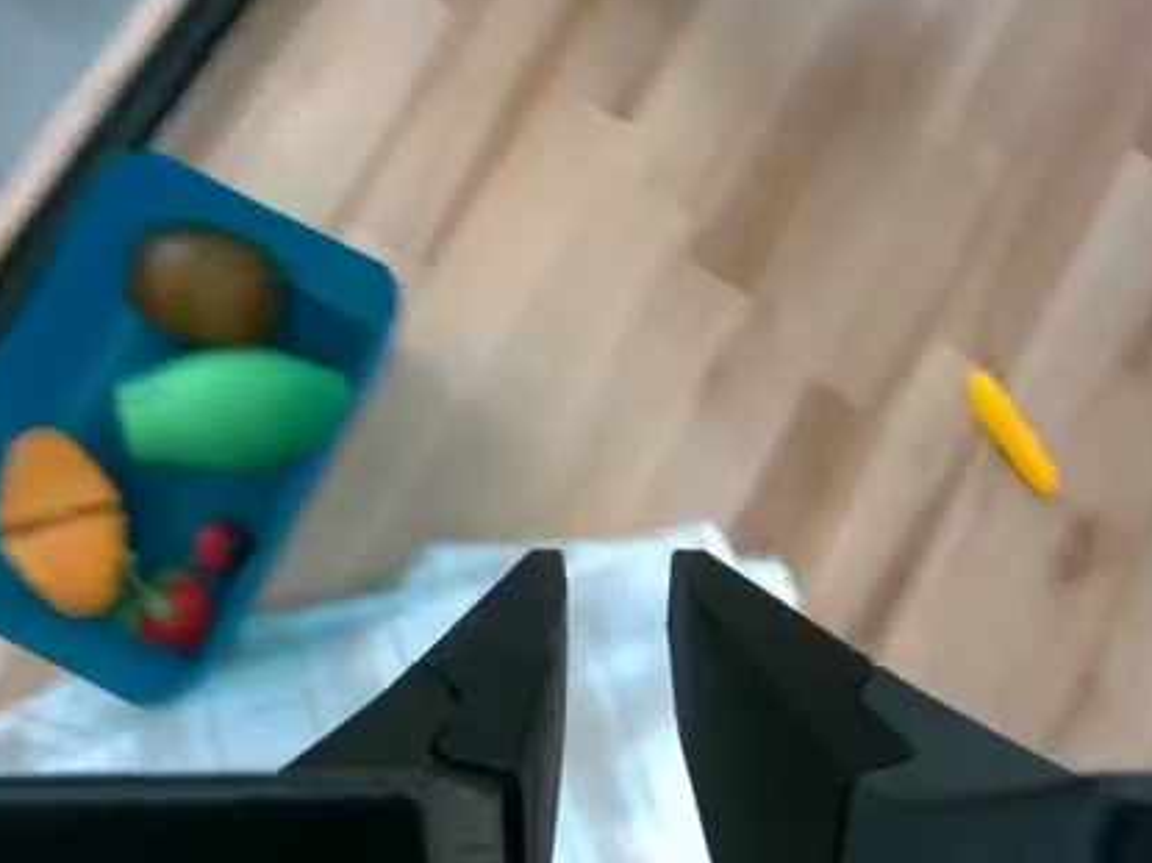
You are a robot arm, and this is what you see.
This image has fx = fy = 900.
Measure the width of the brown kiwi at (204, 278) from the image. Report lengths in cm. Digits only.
5.7

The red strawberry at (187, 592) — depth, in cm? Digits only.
36.3

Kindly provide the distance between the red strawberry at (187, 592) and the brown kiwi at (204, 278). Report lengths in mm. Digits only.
127

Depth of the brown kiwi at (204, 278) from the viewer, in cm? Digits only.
36.2

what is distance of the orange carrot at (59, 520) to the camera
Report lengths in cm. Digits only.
35.5

